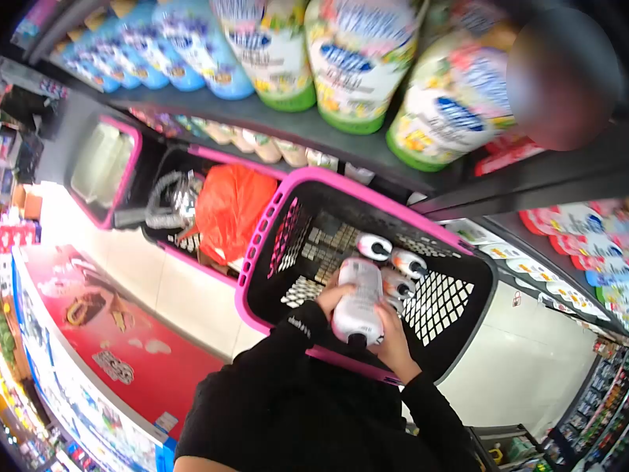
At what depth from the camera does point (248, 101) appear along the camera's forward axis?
336mm

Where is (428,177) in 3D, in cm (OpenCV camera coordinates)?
(17.5, -9.1, 33.5)

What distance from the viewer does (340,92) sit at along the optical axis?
0.227 meters

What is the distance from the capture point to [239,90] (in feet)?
1.036

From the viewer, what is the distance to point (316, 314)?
0.451 meters

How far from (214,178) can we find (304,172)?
31.5 centimetres

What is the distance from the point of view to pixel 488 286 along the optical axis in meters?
0.467

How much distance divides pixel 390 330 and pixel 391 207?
24.6 centimetres

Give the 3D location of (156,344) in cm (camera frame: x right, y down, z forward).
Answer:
(-82.0, 55.2, 95.5)

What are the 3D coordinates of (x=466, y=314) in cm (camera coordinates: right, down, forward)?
(38.9, 20.2, 51.0)

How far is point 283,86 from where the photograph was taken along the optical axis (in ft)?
0.860

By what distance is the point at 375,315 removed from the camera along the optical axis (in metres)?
0.429

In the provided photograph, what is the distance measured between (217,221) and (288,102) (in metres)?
0.418

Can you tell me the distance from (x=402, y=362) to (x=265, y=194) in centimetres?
54.3

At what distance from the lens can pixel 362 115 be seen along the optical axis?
0.265 m

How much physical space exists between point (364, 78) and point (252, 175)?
0.528m

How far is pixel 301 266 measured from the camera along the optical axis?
0.921m
